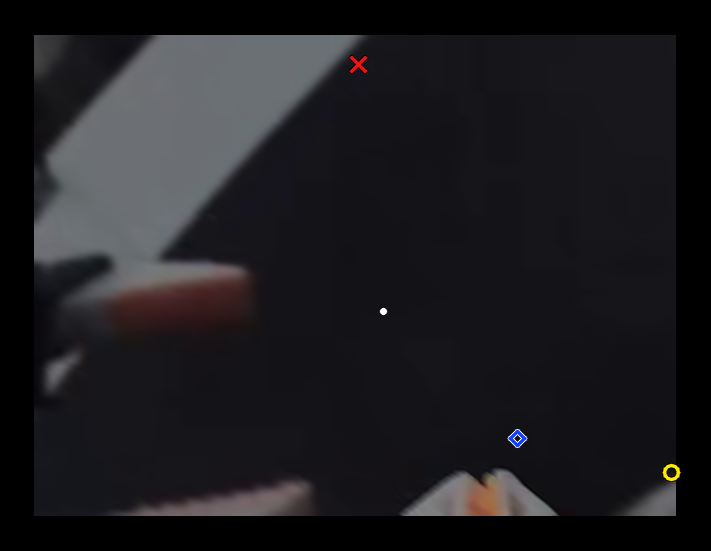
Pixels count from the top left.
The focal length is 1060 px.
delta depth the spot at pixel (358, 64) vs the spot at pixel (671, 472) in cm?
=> 23.4 centimeters
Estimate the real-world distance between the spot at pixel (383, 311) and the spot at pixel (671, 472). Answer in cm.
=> 14.4 centimeters
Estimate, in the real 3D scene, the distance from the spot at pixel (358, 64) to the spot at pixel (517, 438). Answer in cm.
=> 25.7 centimeters
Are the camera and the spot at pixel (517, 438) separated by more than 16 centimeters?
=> yes
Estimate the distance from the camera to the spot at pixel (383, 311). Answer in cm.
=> 40.7 centimeters
